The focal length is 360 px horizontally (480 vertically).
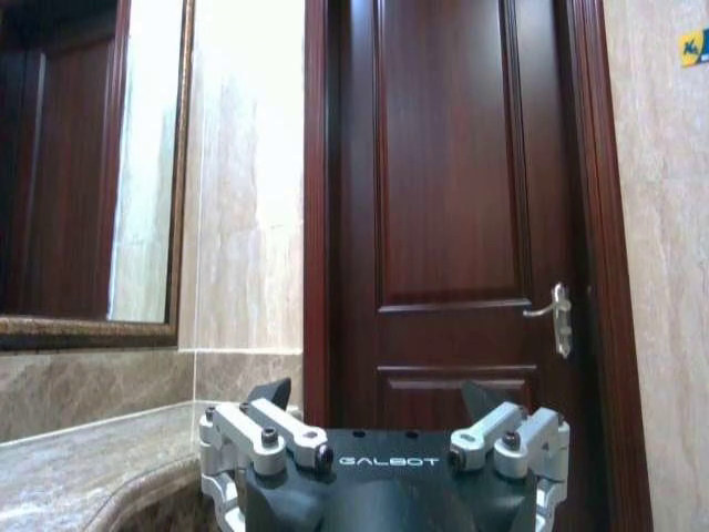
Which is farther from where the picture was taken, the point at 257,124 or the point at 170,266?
the point at 257,124

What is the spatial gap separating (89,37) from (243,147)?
969 mm

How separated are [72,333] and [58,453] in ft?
0.783

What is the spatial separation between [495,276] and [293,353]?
597 millimetres

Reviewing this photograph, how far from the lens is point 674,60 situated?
34.31 inches

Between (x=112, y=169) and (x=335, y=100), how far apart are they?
84.0cm

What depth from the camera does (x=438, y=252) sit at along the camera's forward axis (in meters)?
1.061

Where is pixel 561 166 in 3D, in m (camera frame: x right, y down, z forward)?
(0.558, -0.217, 0.996)

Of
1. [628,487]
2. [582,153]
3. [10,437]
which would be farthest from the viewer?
[582,153]

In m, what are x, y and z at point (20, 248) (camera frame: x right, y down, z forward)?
(-1.417, -0.067, 1.475)

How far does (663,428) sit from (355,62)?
113.0 cm

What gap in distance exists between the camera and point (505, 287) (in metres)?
1.000

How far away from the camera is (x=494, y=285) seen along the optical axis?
3.311ft

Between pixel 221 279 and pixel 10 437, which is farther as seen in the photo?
pixel 221 279

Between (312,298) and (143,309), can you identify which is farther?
(143,309)

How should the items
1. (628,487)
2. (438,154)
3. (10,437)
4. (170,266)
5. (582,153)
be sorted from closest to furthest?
(10,437) < (628,487) < (582,153) < (170,266) < (438,154)

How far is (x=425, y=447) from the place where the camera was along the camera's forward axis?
5.26 inches

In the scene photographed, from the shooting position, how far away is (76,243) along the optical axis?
1.391 metres

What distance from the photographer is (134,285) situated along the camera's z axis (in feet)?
3.932

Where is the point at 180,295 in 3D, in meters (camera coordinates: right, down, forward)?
(-0.537, 0.056, 1.057)

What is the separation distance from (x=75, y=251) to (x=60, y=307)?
0.172 meters

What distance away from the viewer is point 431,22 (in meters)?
1.156

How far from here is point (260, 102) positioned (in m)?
1.174
